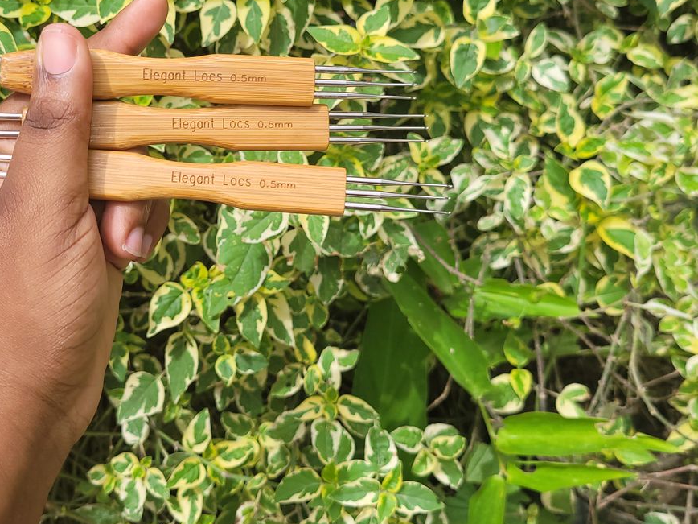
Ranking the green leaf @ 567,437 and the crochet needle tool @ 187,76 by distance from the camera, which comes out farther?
The farther one is the green leaf.
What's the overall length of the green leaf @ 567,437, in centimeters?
It's 7.1cm long.
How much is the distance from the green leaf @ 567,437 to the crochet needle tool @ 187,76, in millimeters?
The distance is about 212mm.
